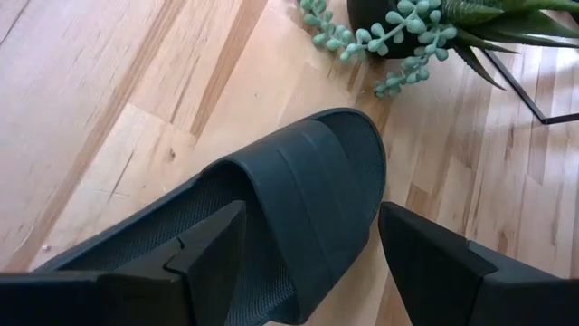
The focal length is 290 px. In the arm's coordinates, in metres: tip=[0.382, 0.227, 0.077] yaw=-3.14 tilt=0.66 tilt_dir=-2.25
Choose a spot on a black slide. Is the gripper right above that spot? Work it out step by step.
Black slide: pixel (298, 196)
Spot straight below the gripper: (276, 214)
Offset right in the image ≈ 0.013 m
Offset up in the image ≈ 0.009 m
Image right, in the arm's axes = (cos(yaw), sin(yaw)) = (cos(-3.14), sin(-3.14)) = (-1.000, -0.002)
Image up, in the arm's axes = (-sin(yaw), cos(yaw)) = (0.002, -1.000)
Move = offset right · image right + offset up · image up = 0.013 · (-1.000, -0.002) + 0.009 · (0.002, -1.000) = (-0.013, -0.009) m
Goal = tip + move = (0.382, 0.227) + (-0.013, -0.009) = (0.369, 0.218) m
Length of the move = √((-0.013)² + (-0.009)²) = 0.016 m
Lined up (within 0.02 m)? 0.016 < 0.02, so yes
